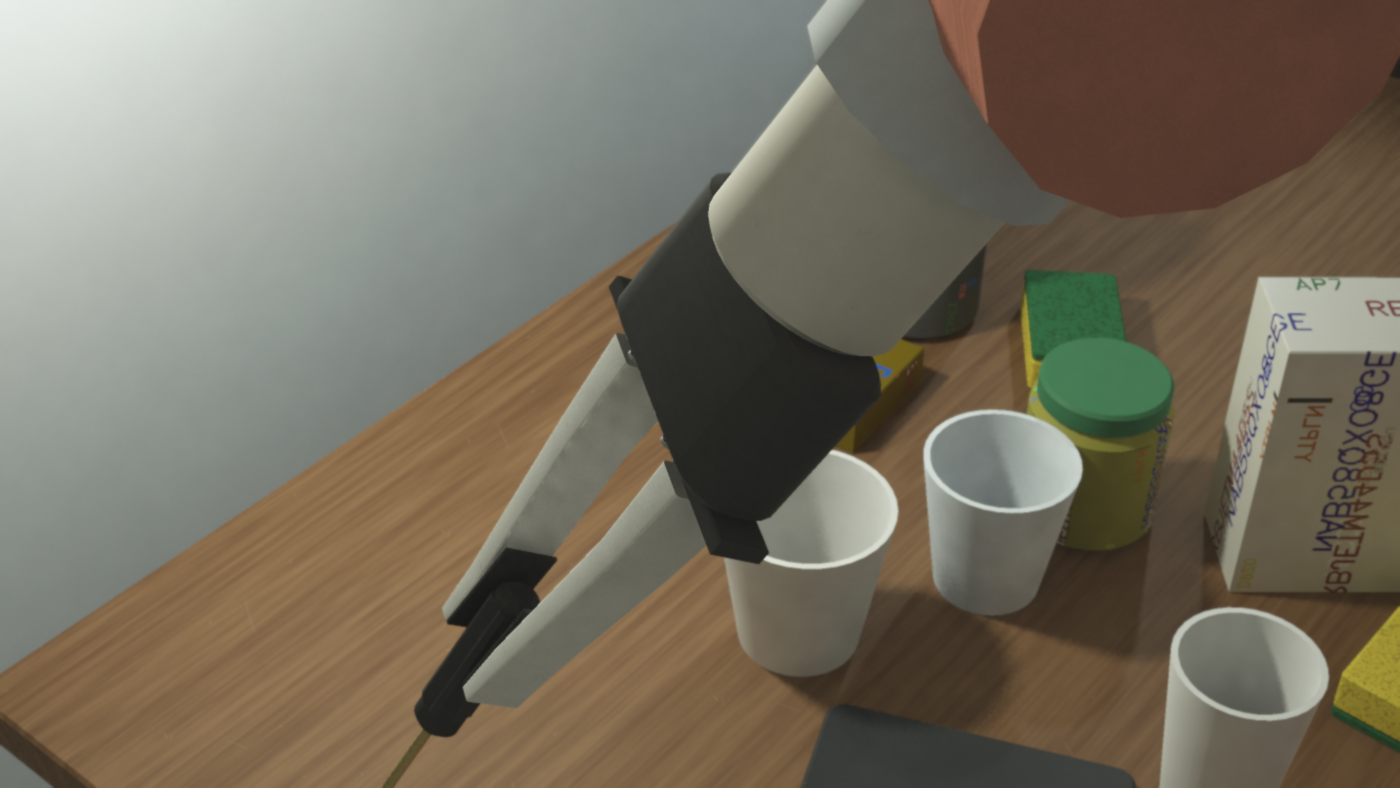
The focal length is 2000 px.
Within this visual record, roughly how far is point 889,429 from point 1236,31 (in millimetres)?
720

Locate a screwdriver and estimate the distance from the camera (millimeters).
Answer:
(467, 653), 632 millimeters

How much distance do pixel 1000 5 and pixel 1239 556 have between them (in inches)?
26.40

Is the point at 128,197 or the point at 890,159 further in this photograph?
the point at 128,197

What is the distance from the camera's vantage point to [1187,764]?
894 mm

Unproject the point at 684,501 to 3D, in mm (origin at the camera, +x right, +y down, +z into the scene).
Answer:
(-4, 30, 557)

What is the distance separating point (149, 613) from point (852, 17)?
0.665 m

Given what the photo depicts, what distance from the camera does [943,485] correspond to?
99.6 cm

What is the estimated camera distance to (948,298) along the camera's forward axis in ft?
3.949

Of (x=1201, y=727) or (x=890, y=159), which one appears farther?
(x=1201, y=727)

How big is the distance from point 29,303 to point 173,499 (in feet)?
0.654

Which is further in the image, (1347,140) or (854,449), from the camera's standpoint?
(1347,140)

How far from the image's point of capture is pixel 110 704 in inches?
38.78

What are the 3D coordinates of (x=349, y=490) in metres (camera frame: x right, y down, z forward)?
(-0.195, 0.054, 1.111)

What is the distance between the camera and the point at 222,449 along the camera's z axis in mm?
1276

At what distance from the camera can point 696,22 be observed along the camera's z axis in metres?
1.500

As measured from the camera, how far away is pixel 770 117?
1640mm

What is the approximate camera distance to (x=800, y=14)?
161.1 cm
